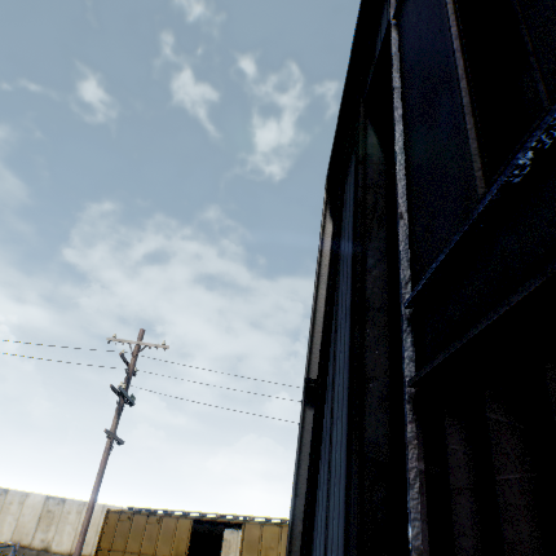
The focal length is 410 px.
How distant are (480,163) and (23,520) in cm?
3114

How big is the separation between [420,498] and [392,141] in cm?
615

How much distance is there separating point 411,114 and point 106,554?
22.7 m

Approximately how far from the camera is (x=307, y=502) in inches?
312

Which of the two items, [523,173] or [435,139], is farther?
[435,139]

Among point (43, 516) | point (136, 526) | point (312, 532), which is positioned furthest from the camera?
point (43, 516)

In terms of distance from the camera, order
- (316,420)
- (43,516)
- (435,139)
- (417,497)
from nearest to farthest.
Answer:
1. (417,497)
2. (435,139)
3. (316,420)
4. (43,516)

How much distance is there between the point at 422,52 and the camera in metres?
4.48

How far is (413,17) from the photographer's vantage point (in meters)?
5.07

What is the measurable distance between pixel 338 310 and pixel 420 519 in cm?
545

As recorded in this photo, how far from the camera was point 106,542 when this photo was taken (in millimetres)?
19055

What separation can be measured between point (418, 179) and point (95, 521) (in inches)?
1127

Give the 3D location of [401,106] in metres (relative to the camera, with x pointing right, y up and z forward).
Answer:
(1.41, 1.97, 4.97)

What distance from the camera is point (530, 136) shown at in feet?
7.36

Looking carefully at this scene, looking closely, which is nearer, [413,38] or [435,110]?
[435,110]

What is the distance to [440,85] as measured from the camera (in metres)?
3.76

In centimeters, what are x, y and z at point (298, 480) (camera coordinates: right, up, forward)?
(38, -403, 811)

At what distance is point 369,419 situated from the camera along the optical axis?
5057 mm

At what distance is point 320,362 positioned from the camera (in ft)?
28.8

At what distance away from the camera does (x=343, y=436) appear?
6118mm

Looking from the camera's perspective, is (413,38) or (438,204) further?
(413,38)

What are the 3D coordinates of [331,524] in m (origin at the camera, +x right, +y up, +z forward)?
(0.78, -3.64, 6.02)

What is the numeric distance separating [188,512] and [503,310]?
22528 millimetres
